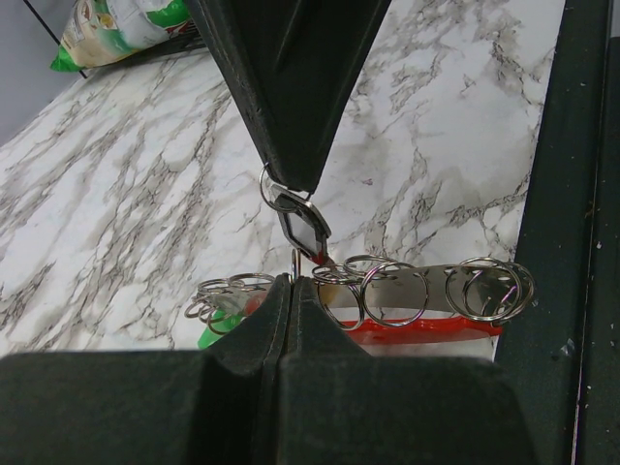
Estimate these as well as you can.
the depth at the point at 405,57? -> 0.376 m
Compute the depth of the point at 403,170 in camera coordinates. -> 0.288 m
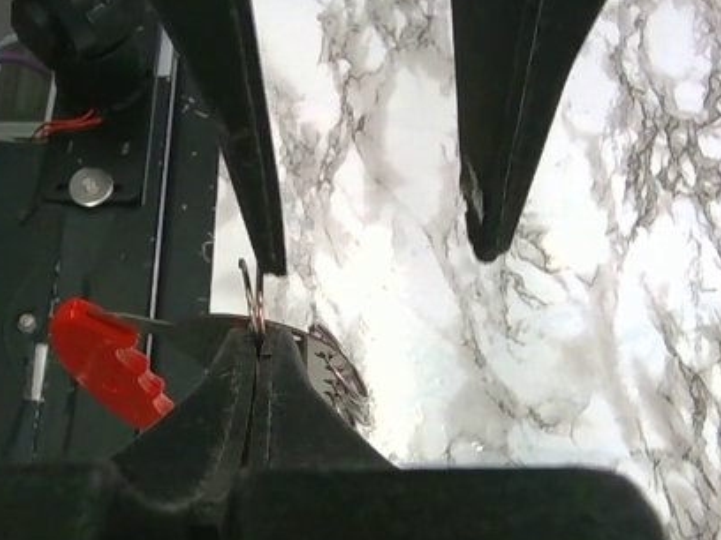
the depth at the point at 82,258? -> 0.442 m
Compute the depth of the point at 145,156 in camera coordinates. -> 0.473 m
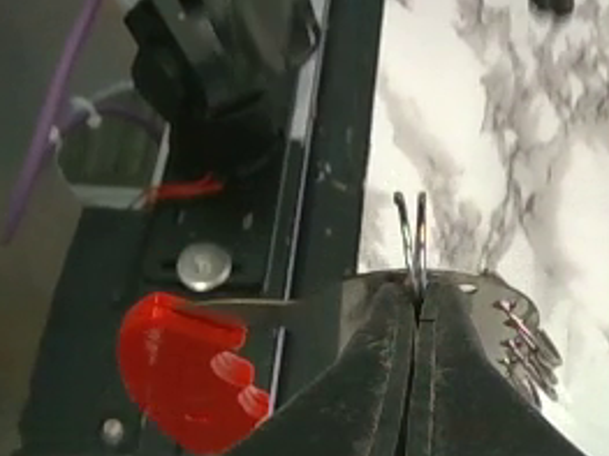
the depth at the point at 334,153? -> 0.580 m
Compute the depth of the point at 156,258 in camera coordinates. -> 0.538 m
